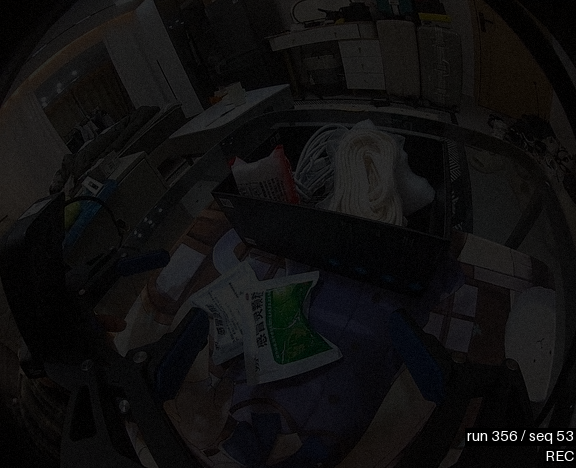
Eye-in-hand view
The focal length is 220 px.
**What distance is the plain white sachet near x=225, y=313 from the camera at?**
In camera coordinates, the plain white sachet near x=225, y=313 has a depth of 15.9 cm.

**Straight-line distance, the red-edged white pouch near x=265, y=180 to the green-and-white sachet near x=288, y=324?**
Going straight from the red-edged white pouch near x=265, y=180 to the green-and-white sachet near x=288, y=324 covers 10.2 cm.

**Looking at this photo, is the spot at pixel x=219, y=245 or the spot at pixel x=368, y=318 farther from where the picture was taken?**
Ranking the spot at pixel x=219, y=245 and the spot at pixel x=368, y=318 by depth, the farther comes out as the spot at pixel x=219, y=245.

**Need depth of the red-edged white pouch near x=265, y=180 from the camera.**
The camera is separated from the red-edged white pouch near x=265, y=180 by 15.3 cm.

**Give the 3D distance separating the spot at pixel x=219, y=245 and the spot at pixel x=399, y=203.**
Between the spot at pixel x=219, y=245 and the spot at pixel x=399, y=203, the distance is 18.1 cm.

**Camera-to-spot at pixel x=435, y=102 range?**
The z-distance from the camera to the spot at pixel x=435, y=102 is 119.2 cm.

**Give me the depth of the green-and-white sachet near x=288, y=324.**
From the lens, the green-and-white sachet near x=288, y=324 is about 14.2 cm away.

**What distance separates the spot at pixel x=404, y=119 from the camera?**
From where the picture was taken, the spot at pixel x=404, y=119 is about 33.6 cm away.

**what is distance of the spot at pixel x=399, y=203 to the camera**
The spot at pixel x=399, y=203 is at a depth of 15.0 cm.

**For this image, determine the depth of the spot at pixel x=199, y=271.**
The spot at pixel x=199, y=271 appears at a camera distance of 21.3 cm.

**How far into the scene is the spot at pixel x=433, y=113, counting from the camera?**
The spot at pixel x=433, y=113 lies at roughly 117.5 cm from the camera.

